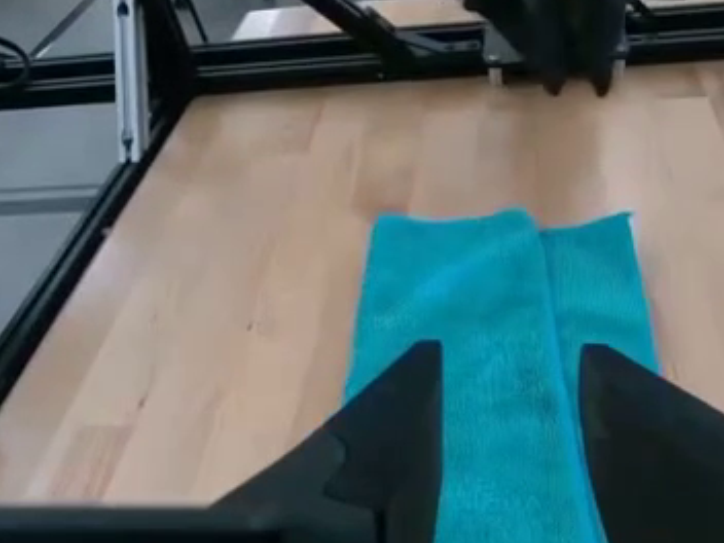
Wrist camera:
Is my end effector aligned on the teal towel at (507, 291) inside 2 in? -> no
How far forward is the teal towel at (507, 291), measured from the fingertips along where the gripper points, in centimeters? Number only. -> 29.0
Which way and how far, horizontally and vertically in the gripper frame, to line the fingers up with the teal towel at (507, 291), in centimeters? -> right 2.6; down 10.0
